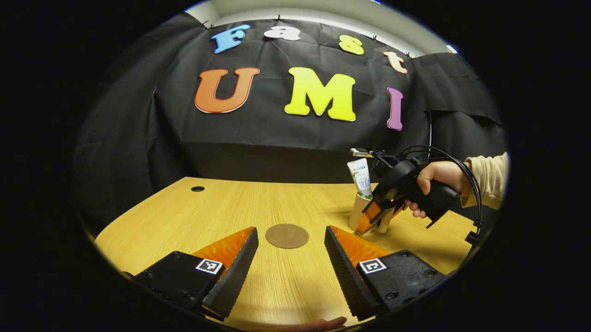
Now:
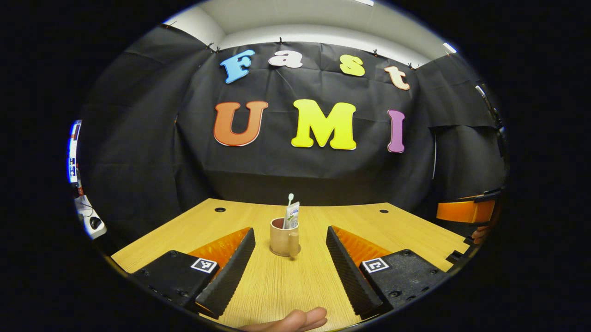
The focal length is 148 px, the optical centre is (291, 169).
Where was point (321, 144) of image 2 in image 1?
[318, 112]
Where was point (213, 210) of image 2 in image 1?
[189, 189]
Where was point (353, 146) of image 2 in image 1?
[353, 118]
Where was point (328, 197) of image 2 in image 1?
[325, 173]
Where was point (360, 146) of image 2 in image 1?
[359, 119]
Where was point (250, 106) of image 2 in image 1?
[238, 72]
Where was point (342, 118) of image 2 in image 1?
[341, 89]
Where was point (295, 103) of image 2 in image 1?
[291, 70]
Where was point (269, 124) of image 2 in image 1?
[260, 90]
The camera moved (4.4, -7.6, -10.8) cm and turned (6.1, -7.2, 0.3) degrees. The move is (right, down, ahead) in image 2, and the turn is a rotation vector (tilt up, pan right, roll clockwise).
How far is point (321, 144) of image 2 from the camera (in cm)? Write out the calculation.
Same point in image 1: (318, 112)
Lens distortion: too large to triangulate
Estimated depth ≈ 72.0 cm
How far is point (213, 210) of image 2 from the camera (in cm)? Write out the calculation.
Same point in image 1: (189, 189)
Lens distortion: too large to triangulate
Estimated depth ≈ 56.5 cm
